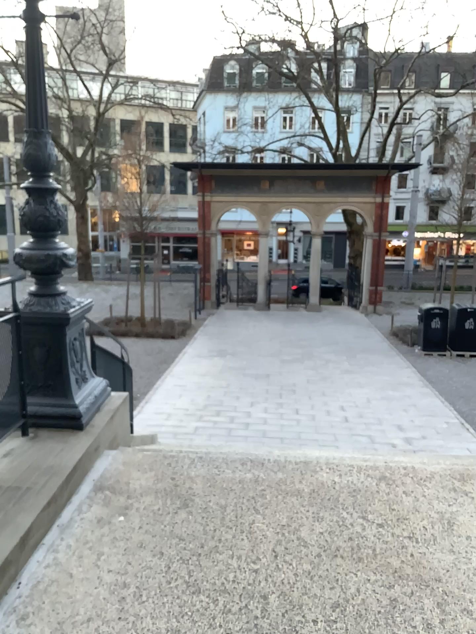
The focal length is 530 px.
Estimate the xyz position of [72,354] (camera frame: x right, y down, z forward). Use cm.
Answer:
(-111, 30, 357)

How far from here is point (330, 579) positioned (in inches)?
91.2

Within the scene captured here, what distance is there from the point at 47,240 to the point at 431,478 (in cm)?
281

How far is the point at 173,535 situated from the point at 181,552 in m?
0.14

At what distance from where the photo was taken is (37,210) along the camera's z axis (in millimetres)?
3377

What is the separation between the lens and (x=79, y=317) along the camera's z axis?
366 cm

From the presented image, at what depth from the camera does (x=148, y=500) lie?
2.91m

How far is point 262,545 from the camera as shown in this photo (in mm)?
2539

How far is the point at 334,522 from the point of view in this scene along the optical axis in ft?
8.95

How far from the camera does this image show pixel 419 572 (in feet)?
7.74

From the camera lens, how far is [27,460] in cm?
298

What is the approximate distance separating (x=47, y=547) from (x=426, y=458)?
2349mm

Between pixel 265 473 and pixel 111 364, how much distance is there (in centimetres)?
209

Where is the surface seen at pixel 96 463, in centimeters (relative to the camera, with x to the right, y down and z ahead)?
(-88, 96, 332)

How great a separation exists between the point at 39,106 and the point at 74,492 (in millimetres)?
2331

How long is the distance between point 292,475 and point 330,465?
0.28 m

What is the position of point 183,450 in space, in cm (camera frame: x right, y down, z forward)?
(-35, 92, 348)

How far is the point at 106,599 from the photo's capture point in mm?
2182
